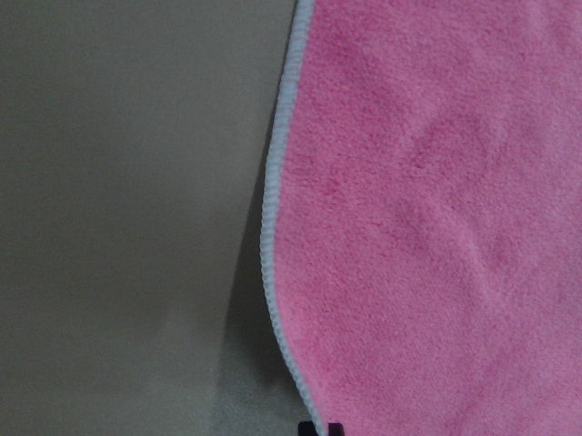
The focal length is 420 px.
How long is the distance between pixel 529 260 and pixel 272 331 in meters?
0.14

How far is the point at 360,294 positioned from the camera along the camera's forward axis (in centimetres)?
18.2

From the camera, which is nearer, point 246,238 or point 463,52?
point 246,238

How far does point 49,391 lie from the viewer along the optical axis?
0.490 feet

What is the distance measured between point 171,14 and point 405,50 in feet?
0.31

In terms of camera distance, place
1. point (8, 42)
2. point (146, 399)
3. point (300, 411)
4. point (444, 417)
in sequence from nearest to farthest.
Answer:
1. point (8, 42)
2. point (146, 399)
3. point (300, 411)
4. point (444, 417)

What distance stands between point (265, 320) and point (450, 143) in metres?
0.11

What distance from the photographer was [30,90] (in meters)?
0.14

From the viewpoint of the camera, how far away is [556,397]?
228 millimetres

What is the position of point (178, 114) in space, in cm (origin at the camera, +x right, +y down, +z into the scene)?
(-4.1, -3.8, 15.2)

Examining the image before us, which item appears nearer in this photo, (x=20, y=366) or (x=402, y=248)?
(x=20, y=366)

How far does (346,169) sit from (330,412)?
104mm

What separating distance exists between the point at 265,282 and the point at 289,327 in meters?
0.02

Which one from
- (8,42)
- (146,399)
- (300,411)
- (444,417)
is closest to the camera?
(8,42)

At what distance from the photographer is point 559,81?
0.677ft

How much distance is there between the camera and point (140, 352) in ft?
0.52

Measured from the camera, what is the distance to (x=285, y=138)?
164 mm

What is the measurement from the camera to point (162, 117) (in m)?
0.15

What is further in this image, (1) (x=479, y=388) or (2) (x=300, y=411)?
(1) (x=479, y=388)

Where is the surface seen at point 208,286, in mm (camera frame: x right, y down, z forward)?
(-32, 26, 163)

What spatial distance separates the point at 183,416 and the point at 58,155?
4.25 inches

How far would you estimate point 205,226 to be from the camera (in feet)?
0.53

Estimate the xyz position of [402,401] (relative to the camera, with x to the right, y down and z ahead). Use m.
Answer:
(0.052, 0.084, 0.195)
